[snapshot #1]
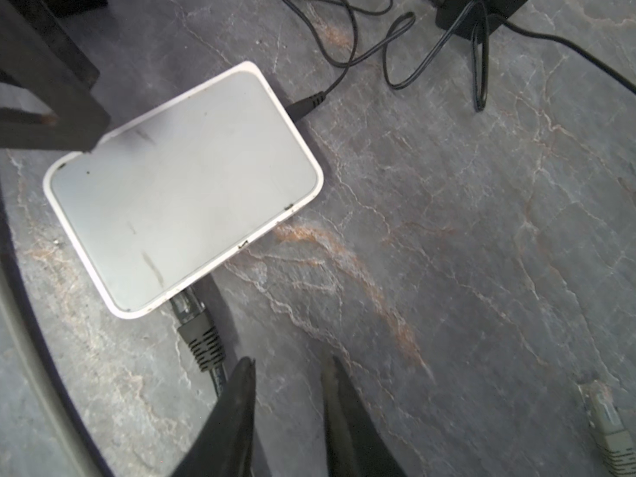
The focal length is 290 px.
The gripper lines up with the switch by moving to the left.
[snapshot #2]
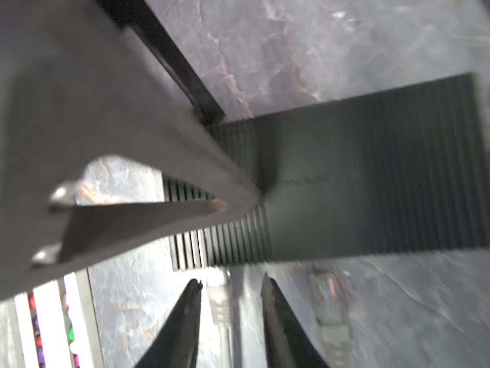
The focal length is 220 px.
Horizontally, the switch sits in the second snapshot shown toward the right.
